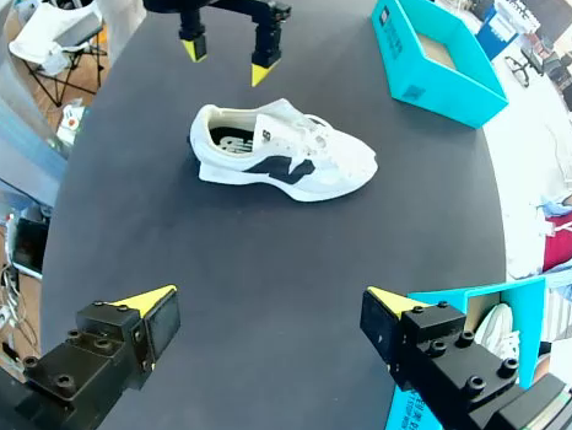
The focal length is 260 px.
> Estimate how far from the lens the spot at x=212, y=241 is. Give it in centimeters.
About 37.3 centimeters
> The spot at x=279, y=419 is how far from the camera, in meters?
About 0.319 meters
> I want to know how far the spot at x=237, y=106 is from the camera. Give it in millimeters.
About 435 millimeters
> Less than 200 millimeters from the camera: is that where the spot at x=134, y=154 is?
No
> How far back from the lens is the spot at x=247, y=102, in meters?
About 0.441 meters
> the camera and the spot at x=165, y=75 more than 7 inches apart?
Yes
